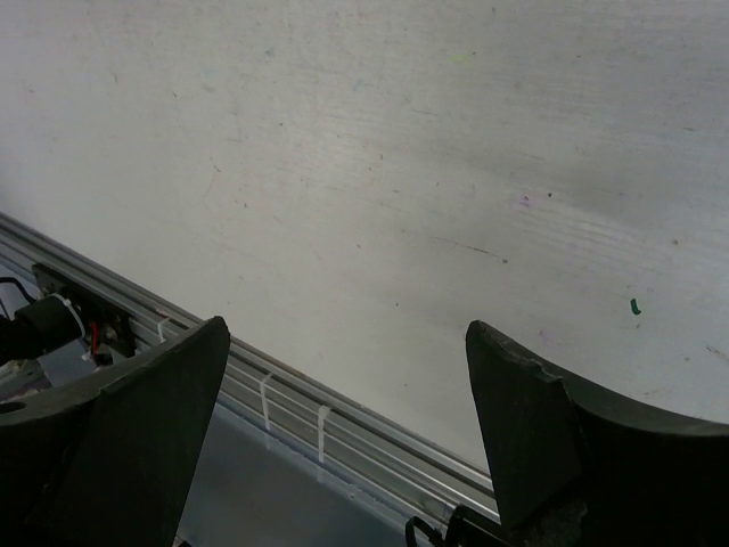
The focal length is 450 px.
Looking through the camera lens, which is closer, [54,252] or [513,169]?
[513,169]

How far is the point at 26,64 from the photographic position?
1.294 feet

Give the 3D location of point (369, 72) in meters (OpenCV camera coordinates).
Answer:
(0.002, -0.105, 0.224)

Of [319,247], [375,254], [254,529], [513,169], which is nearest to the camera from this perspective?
[513,169]

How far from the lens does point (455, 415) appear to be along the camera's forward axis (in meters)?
0.29

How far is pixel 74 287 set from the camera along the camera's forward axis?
54.3cm

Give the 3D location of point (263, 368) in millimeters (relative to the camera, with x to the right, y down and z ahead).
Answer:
(-91, 79, 400)

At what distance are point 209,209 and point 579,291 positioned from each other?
26.4 cm

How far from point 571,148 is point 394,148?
8.7 centimetres

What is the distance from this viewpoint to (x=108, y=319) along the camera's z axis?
0.53 metres

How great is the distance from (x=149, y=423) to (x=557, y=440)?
0.08m

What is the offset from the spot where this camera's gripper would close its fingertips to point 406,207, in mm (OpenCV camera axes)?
(29, -56, 97)

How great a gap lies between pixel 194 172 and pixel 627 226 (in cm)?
28.6

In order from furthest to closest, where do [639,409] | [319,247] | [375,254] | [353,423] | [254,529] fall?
[254,529], [353,423], [319,247], [375,254], [639,409]

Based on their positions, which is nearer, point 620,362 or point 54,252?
point 620,362

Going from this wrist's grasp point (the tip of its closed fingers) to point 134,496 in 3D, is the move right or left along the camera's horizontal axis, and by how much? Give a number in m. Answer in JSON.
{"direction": "left", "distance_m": 0.041}

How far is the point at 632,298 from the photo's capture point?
201 mm

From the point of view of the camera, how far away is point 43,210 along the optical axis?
51.0 centimetres

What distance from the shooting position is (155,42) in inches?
11.66

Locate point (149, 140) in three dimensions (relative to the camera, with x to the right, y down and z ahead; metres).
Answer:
(-0.168, -0.109, 0.346)

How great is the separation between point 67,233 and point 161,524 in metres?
0.51

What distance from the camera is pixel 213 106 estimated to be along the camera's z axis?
0.29 m

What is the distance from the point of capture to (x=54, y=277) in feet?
1.84

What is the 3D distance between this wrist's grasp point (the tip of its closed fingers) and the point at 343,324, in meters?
0.17

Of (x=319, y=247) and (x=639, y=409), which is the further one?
(x=319, y=247)

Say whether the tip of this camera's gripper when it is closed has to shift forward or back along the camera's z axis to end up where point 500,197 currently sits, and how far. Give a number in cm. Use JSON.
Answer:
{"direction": "forward", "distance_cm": 6.6}

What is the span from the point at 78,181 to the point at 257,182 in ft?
0.83
